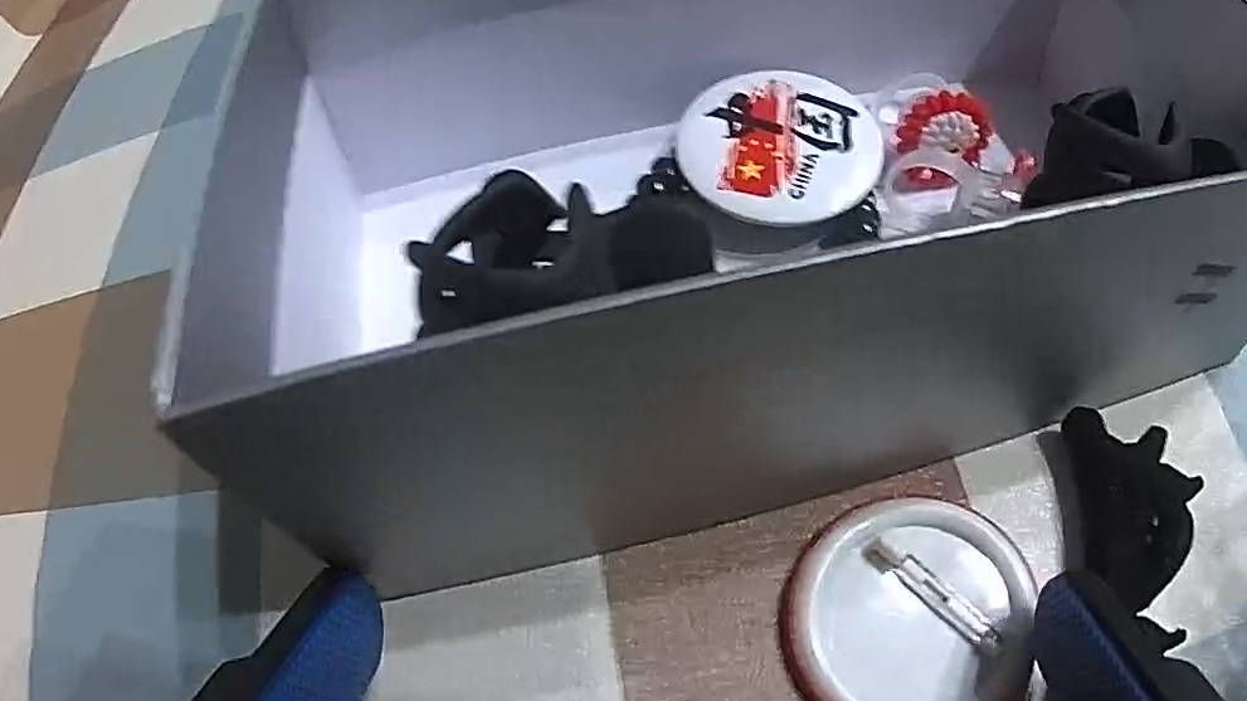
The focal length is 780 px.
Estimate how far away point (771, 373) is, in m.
0.089
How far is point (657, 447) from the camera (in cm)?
9.8
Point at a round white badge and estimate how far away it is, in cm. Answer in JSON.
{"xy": [779, 145], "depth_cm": 15.1}
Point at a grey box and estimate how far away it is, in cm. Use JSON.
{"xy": [541, 37], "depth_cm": 14.4}
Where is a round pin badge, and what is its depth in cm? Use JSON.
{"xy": [911, 599], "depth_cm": 11.6}
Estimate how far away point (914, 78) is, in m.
0.179
